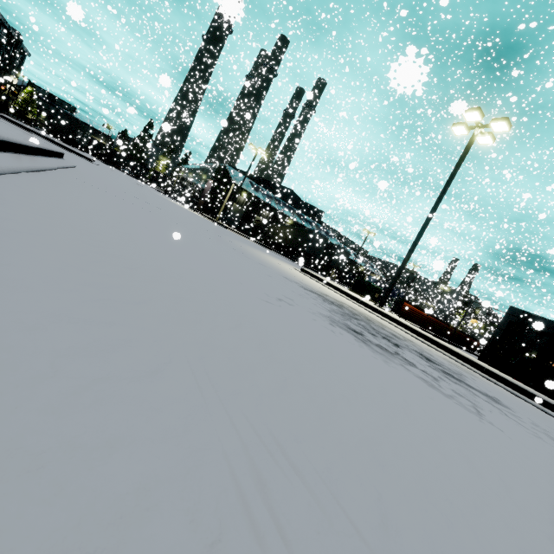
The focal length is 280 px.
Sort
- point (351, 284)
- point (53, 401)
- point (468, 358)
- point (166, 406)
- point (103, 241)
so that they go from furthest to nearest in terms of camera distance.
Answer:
point (351, 284), point (468, 358), point (103, 241), point (166, 406), point (53, 401)

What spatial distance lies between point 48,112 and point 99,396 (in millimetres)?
107103

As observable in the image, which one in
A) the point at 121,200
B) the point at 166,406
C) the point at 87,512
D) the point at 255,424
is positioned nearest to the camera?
the point at 87,512

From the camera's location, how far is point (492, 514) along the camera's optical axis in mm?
1213

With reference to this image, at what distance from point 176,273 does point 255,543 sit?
2174 mm

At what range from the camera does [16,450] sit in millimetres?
575

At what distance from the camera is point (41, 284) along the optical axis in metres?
1.24

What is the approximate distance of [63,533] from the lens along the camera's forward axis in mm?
481

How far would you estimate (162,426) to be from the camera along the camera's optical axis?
0.81 meters

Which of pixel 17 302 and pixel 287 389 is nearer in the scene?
pixel 17 302

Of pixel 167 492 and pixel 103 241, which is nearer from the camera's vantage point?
pixel 167 492

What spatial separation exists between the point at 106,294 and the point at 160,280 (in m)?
0.65

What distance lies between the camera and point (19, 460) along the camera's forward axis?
56 centimetres

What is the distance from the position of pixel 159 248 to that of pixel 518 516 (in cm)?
345

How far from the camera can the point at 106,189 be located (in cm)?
700

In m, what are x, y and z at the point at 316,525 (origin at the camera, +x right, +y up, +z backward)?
(0.11, -0.66, -0.74)

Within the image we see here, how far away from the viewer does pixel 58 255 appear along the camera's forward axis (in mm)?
1614

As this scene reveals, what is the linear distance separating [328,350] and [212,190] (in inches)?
1659

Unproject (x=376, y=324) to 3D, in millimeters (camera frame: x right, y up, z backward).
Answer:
(2628, -1251, -7344)

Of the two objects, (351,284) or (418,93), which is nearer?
(418,93)

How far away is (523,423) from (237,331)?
4347mm

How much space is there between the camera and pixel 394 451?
4.28 ft

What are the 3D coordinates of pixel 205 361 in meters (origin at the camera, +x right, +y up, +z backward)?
(-0.33, -0.39, -1.29)
